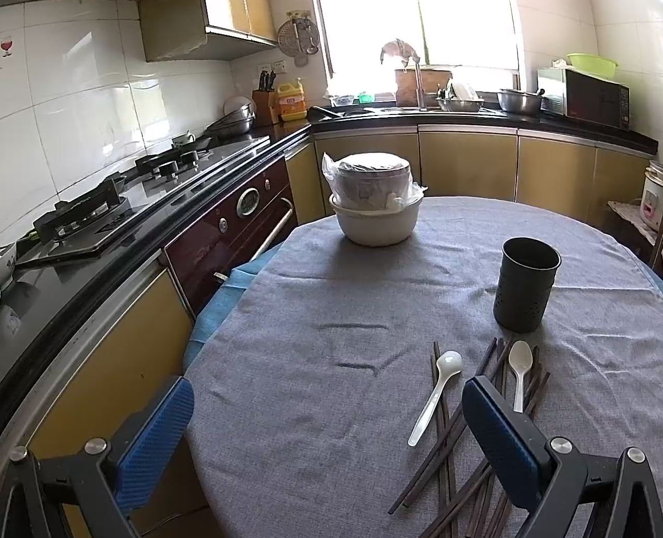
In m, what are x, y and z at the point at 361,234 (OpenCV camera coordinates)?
(0.056, -0.063, 0.581)

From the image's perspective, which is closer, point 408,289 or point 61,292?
point 61,292

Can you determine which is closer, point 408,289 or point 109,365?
point 109,365

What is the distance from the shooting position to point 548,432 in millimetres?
234

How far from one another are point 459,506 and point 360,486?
0.093 meters

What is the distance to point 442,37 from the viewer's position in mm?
1343

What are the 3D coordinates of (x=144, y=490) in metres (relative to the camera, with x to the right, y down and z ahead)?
(-0.051, 0.059, 0.059)

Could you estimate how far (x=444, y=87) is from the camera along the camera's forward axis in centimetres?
128.2

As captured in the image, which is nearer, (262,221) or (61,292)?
(61,292)

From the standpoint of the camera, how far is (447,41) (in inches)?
53.09

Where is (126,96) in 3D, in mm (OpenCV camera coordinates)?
(-751, -657, 856)

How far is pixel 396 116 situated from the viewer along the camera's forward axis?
1.119 meters

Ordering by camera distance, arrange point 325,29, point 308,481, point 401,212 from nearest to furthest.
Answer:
point 308,481, point 401,212, point 325,29

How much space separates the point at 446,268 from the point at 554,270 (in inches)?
8.35

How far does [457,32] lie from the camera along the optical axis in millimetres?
1301

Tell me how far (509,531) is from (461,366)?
0.200 metres

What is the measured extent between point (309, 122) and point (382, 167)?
36.70 inches

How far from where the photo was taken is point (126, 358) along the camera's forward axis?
13.53 inches

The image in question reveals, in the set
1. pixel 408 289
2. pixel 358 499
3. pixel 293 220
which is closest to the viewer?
pixel 358 499

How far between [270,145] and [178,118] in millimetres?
700

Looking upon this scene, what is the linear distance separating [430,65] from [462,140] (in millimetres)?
728

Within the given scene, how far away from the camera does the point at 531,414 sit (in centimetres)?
25.7

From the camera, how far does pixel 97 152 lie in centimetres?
77.6
